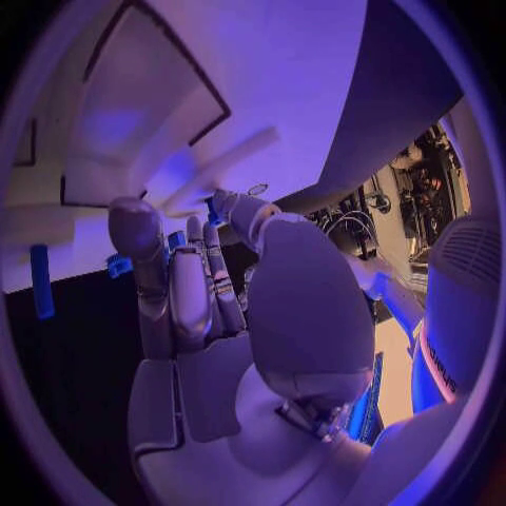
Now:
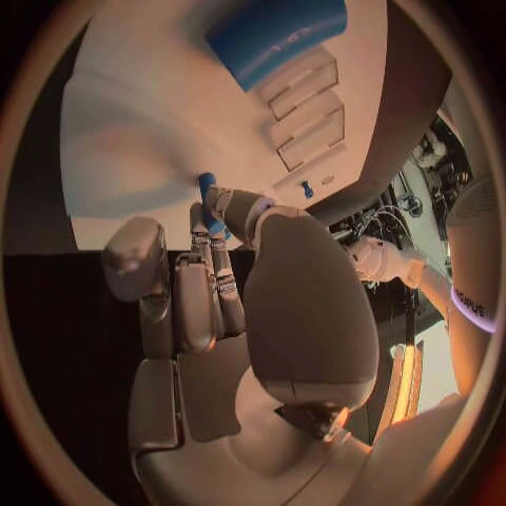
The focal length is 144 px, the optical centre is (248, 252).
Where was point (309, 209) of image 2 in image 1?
hidden
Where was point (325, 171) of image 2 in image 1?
[246, 178]
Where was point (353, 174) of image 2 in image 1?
[308, 177]
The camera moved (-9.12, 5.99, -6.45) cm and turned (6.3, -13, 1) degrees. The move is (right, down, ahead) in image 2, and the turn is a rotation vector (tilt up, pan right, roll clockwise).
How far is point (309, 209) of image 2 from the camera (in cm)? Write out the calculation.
Same point in image 1: hidden, so can't triangulate
Depth by eye ≈ 33.7 cm
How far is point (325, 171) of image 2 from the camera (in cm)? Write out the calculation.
Same point in image 1: (246, 178)
Lens distortion: too large to triangulate
Depth by eye ≈ 18.7 cm
